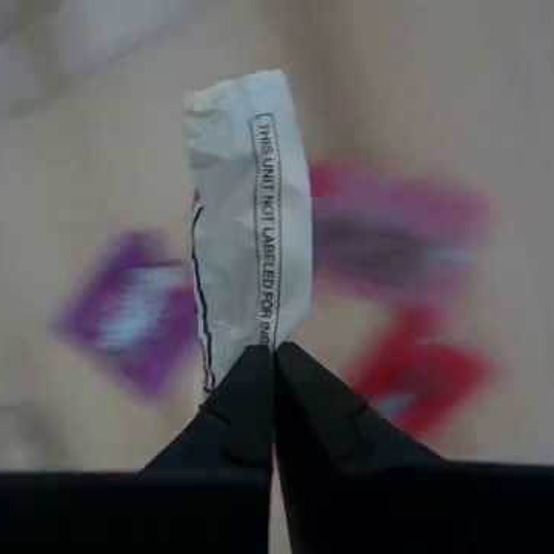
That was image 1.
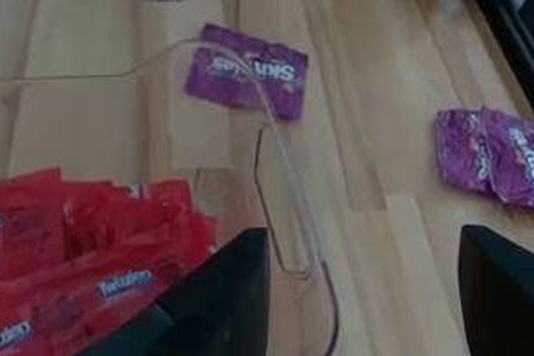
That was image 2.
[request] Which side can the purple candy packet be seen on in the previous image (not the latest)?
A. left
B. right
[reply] A.
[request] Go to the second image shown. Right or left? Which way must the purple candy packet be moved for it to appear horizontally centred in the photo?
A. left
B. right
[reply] A.
